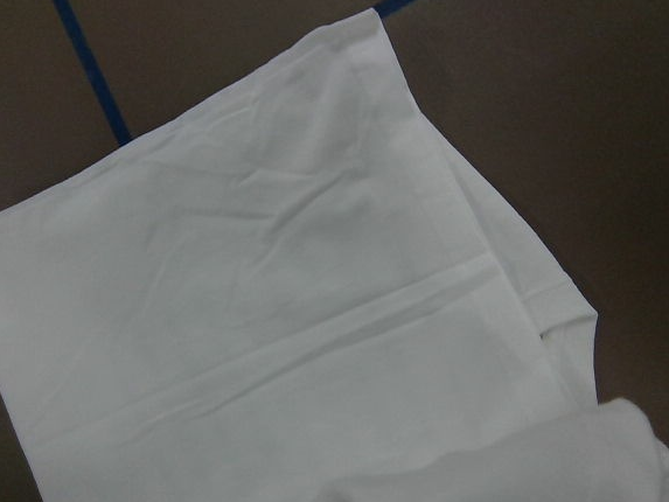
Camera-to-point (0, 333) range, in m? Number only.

0.355

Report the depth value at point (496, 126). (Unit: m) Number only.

0.311

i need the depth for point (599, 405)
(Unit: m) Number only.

0.292

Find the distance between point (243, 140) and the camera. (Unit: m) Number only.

0.334

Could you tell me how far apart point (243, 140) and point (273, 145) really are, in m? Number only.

0.020

